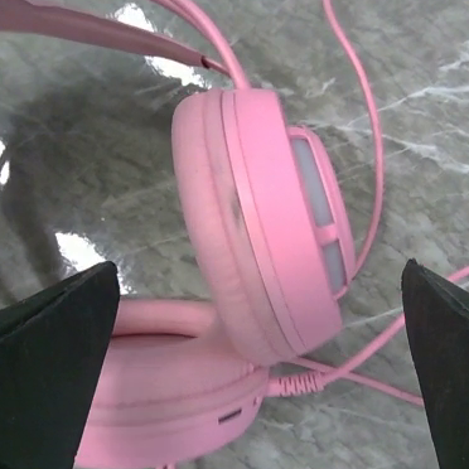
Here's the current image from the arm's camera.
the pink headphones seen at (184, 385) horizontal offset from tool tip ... 2.5 cm to the left
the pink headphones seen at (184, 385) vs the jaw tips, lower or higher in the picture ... lower
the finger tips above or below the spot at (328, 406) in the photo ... above
